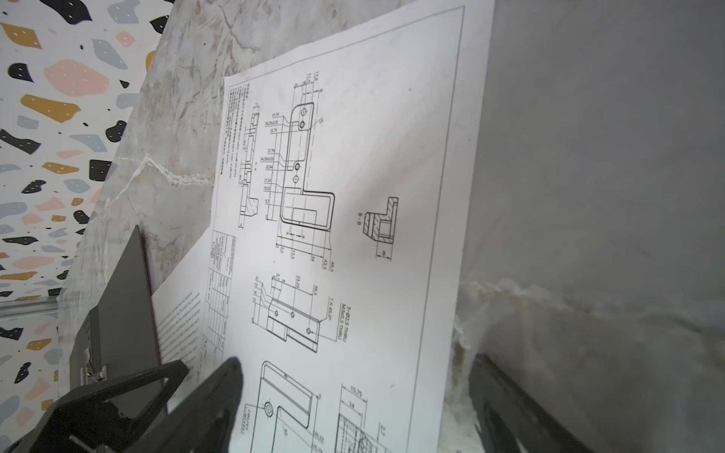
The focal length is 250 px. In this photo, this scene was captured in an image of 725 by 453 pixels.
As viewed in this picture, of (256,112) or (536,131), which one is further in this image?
(256,112)

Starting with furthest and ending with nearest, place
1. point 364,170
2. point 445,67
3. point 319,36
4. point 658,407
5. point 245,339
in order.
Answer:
1. point 245,339
2. point 319,36
3. point 364,170
4. point 445,67
5. point 658,407

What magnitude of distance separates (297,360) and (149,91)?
15.43 inches

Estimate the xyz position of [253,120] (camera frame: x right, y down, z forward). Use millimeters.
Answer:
(-78, -73, 192)

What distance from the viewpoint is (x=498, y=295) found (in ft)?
0.307

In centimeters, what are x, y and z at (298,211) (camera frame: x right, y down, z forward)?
(-3.6, -0.7, 15.8)

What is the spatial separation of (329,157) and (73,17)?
415 mm

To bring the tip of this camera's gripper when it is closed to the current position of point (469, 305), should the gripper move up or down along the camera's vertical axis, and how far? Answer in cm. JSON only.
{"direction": "up", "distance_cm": 2.1}

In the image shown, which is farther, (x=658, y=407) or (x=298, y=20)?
(x=298, y=20)

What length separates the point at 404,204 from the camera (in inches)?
4.61

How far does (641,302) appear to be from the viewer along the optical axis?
0.073 m

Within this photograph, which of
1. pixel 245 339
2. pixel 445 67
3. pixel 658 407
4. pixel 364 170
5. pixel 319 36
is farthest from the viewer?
pixel 245 339

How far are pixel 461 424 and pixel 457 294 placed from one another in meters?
0.047

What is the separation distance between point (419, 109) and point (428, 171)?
28 millimetres

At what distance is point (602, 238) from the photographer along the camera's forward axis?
78 mm

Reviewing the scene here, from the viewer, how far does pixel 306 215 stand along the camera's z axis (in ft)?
0.503

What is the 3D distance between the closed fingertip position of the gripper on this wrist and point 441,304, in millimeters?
42

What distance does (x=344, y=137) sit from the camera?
140mm

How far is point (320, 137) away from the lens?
0.494 feet

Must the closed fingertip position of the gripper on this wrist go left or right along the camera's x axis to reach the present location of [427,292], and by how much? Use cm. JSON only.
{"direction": "right", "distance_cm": 3.1}

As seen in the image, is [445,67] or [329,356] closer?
[445,67]

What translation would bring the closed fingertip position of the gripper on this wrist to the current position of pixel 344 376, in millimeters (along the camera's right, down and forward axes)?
(-6, 23, 37)

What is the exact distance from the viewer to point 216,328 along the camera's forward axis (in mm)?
207

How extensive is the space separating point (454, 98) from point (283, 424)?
0.192 meters

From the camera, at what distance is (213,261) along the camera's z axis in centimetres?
21.6

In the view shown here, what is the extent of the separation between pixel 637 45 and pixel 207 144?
0.895 feet

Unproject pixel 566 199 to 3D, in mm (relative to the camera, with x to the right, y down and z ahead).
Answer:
(69, -8, 84)
